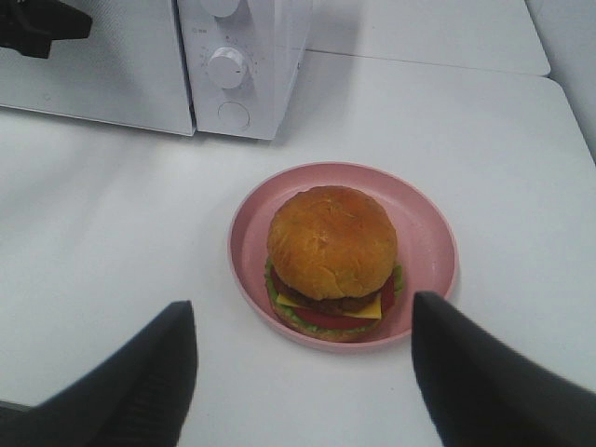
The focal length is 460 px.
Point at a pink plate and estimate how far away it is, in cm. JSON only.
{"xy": [426, 256], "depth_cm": 43.6}
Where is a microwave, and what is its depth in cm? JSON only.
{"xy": [182, 67], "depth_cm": 48.2}
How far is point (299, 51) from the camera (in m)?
0.623
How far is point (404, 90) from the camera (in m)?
0.642
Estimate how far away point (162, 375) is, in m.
0.091
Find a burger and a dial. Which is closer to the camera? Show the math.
Burger: pixel (333, 283), depth ≈ 33.6 cm
Dial: pixel (226, 65), depth ≈ 45.2 cm
Depths: 33.6 < 45.2
Closer: burger
